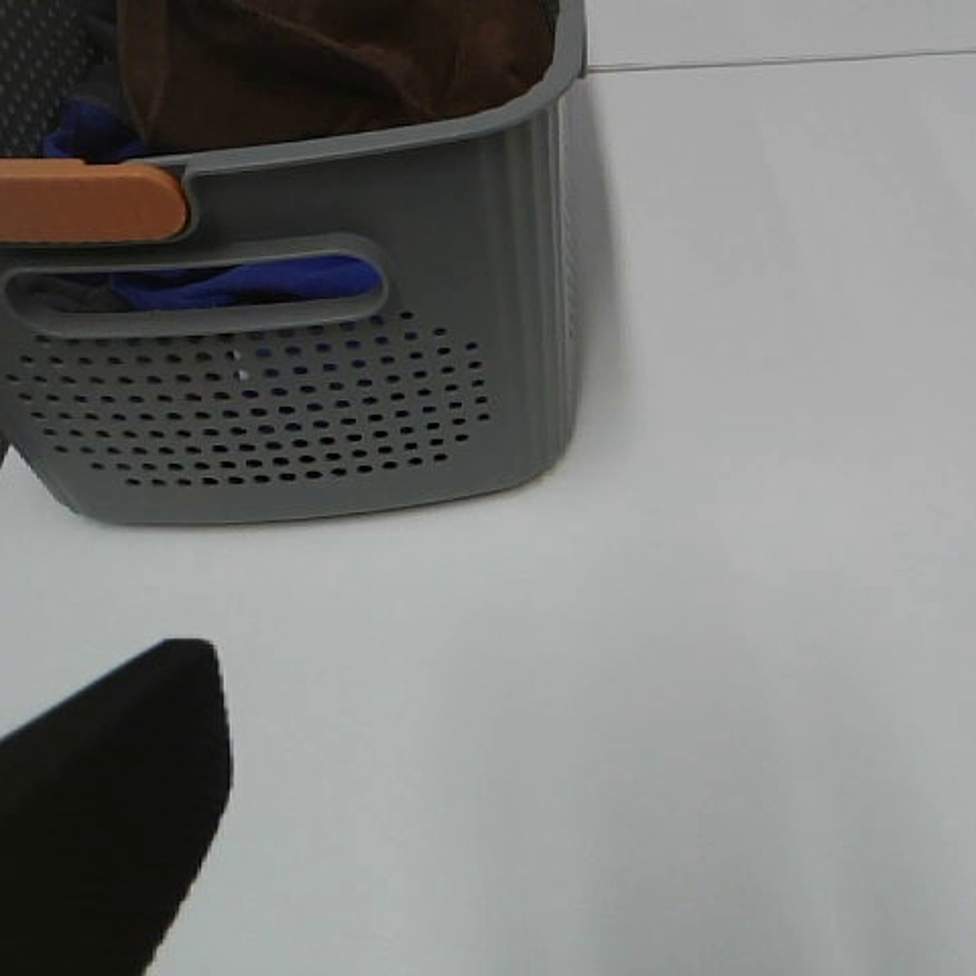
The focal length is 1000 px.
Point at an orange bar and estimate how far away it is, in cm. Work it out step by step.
Location: (74, 200)
Opposite edges: (85, 163), (85, 242)
Size in pixels = 242 - 163 = 79 px
Real size ~ 2.4 cm
Depth = focal length * real size / size in pixels = 1000 * 2.4 / 79 = 30.4 cm
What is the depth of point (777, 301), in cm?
53.5
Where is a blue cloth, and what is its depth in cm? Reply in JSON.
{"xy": [208, 285], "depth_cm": 35.1}
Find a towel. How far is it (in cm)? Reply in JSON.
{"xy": [330, 49], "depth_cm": 49.0}
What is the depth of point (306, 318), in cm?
34.6
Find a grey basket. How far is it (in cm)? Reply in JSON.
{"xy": [289, 407], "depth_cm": 38.3}
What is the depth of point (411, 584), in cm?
42.6
